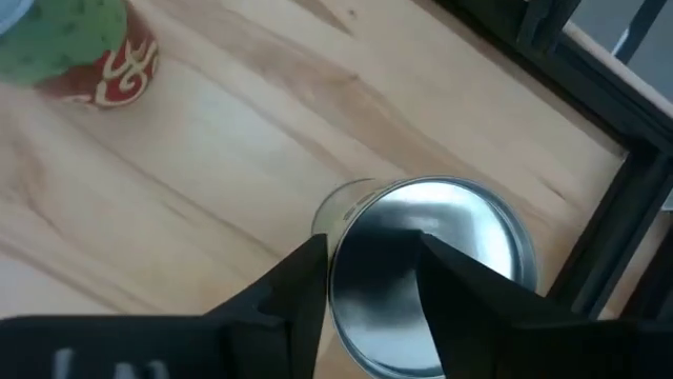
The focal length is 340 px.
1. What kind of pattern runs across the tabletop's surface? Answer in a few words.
Wood grain
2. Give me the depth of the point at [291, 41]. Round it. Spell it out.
twenty centimetres
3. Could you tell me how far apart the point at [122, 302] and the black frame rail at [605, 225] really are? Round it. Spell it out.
thirty centimetres
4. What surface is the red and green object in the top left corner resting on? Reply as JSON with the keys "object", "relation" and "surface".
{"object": "red and green object", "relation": "on", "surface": "wooden table"}
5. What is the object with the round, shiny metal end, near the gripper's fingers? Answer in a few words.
A metal can
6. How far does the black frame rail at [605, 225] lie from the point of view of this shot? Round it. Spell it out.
twenty-two centimetres
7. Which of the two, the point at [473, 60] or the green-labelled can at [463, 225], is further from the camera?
the point at [473, 60]
